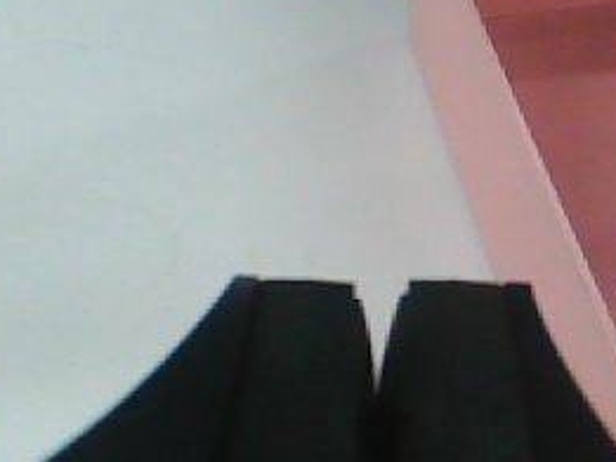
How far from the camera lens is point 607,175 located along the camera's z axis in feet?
1.461

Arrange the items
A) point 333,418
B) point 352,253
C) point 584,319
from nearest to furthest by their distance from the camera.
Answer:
1. point 333,418
2. point 584,319
3. point 352,253

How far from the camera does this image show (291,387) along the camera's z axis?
0.312 ft

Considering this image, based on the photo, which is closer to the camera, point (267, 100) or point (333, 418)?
point (333, 418)

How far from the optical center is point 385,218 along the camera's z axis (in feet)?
1.420

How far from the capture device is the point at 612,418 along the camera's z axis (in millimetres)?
293

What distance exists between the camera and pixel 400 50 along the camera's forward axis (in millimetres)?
486

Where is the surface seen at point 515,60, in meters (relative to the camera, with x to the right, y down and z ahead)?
(0.087, -0.071, 0.480)

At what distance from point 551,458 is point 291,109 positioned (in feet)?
1.263

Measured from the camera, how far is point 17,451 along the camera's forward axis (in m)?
0.379

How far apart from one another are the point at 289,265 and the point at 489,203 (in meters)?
0.078

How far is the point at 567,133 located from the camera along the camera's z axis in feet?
1.501

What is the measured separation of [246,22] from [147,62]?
4.7 centimetres

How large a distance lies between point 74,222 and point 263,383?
0.342m

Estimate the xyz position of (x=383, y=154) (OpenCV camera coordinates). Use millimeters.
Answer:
(29, -30, 451)

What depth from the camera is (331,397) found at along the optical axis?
0.094m

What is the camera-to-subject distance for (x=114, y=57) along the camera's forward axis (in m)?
0.478

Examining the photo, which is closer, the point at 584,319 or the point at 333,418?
the point at 333,418

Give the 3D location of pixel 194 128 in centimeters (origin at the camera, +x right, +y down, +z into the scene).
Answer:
(-4.4, -4.0, 45.6)

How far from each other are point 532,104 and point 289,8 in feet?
0.375

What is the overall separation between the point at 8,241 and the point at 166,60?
104 millimetres

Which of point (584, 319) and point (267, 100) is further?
point (267, 100)

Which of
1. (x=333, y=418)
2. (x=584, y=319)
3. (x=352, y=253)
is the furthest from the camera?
(x=352, y=253)
